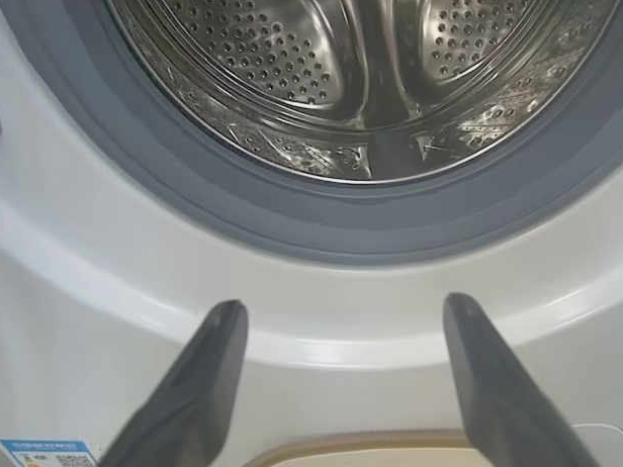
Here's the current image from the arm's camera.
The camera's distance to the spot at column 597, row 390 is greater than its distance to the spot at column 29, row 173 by 9.2 centimeters.
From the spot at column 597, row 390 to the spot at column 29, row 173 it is 39.5 centimeters.
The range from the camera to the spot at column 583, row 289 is 30.1 centimeters.
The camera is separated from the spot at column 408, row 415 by 37.1 centimeters.
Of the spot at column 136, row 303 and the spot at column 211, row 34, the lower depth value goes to the spot at column 136, row 303.
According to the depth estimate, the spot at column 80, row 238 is 28.7 centimeters from the camera.
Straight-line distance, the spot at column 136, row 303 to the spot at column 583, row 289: 27.7 centimeters.
